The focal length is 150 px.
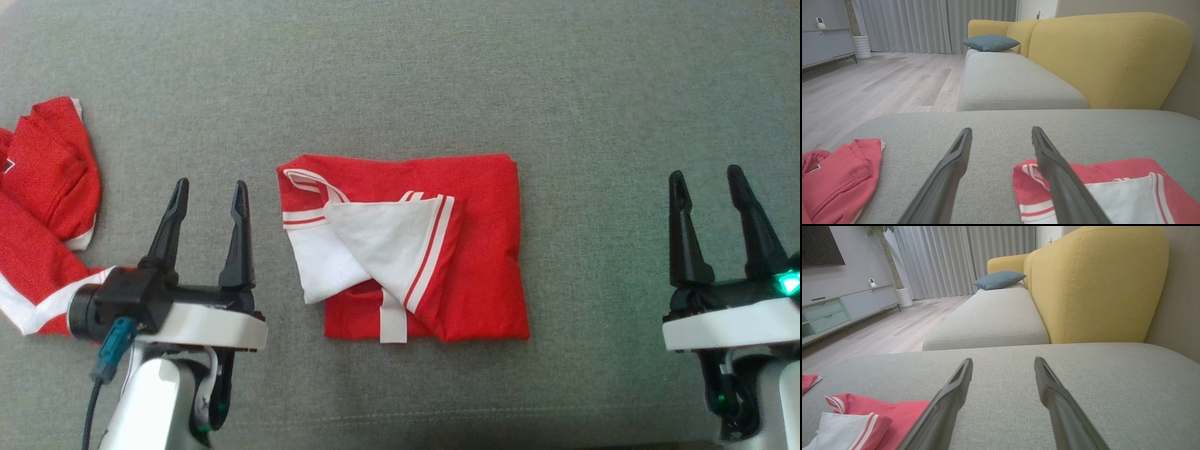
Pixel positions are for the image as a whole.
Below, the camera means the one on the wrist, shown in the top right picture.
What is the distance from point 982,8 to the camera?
3078 millimetres

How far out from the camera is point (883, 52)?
10.299ft

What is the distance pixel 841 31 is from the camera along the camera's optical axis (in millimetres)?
1926

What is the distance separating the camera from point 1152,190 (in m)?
0.159

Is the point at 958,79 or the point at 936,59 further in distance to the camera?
the point at 936,59

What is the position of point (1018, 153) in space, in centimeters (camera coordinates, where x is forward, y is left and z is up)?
(26.8, -3.1, -6.1)

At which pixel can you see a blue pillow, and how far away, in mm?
(990, 42), 1552 mm

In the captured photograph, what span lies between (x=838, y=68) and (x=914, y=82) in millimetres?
1339

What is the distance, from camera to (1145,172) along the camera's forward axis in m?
0.202

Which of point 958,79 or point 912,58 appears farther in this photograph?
point 912,58

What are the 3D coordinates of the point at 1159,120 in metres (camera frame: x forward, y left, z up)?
(0.424, -0.466, -0.004)

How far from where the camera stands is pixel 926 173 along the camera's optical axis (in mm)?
226

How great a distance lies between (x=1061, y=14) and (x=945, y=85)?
1406 millimetres

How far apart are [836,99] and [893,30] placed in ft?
8.457

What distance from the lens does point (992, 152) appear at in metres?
0.267

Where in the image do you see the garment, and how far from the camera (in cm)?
(1113, 169), 21.7 cm

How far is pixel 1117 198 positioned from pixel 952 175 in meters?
0.173

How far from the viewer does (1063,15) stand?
147.2 cm

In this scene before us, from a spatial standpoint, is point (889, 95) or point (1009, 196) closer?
point (1009, 196)
